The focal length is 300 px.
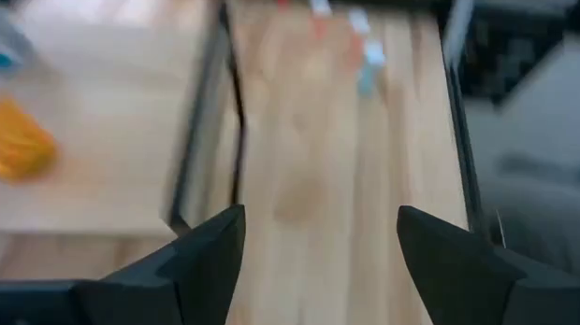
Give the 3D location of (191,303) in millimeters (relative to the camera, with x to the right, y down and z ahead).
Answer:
(-21, 30, 65)

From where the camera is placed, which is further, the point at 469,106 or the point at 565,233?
the point at 469,106

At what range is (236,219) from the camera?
0.305 feet

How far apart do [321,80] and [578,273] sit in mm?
560

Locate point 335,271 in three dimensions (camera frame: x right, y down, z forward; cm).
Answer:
(4.8, 11.5, 31.7)

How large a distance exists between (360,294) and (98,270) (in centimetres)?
26.6

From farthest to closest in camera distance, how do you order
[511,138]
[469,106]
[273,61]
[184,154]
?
1. [511,138]
2. [469,106]
3. [273,61]
4. [184,154]

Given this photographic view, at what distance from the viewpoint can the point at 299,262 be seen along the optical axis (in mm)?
319

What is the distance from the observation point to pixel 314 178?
0.371 m

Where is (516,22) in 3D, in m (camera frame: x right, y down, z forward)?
(0.410, -0.253, 0.537)

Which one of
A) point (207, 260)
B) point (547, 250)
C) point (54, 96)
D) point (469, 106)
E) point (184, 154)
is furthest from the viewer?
point (469, 106)

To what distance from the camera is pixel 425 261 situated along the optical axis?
87 mm

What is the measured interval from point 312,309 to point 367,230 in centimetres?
10.5

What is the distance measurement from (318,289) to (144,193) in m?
0.200

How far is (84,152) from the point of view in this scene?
0.669 ft

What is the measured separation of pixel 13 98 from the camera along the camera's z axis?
0.223 meters

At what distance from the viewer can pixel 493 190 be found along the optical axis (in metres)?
0.576

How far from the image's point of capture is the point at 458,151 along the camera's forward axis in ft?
1.320

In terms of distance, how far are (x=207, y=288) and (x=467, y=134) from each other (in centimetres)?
44.2

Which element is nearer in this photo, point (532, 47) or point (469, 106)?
point (532, 47)

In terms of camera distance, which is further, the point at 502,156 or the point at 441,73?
the point at 502,156

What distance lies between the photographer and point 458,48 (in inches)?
19.12

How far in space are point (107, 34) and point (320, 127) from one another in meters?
0.257
